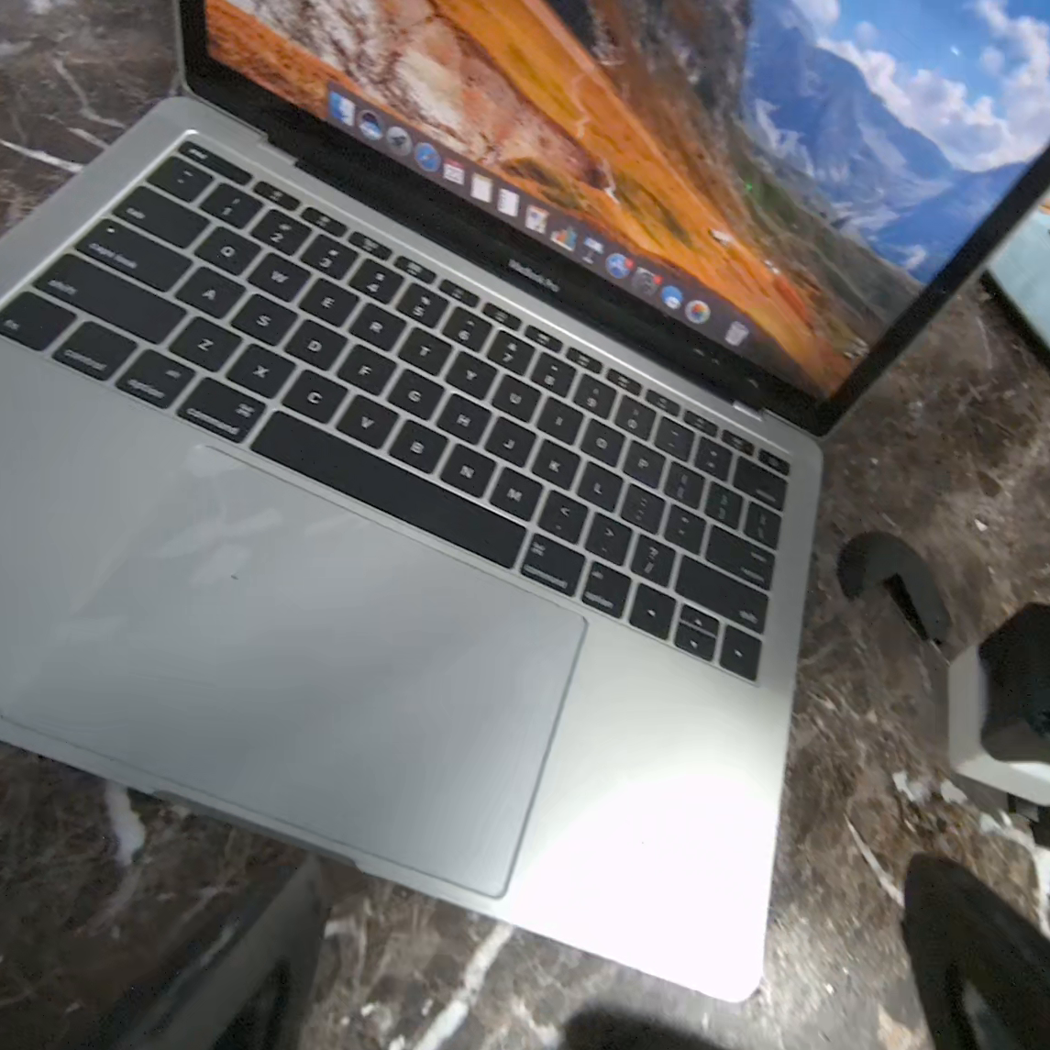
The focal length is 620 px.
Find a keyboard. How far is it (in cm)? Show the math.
Position in the image: (220, 300)
Edges: (85, 232), (774, 562)
Apparent size = √((774 - 85)² + (562 - 232)²) = 764 px
Real size ≈ 27.2 cm
Depth = focal length · real size / apparent size = 620 · 27.2 / 764 = 22.1 cm
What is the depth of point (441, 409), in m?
0.232
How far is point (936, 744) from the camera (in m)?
0.260
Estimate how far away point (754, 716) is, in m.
0.226
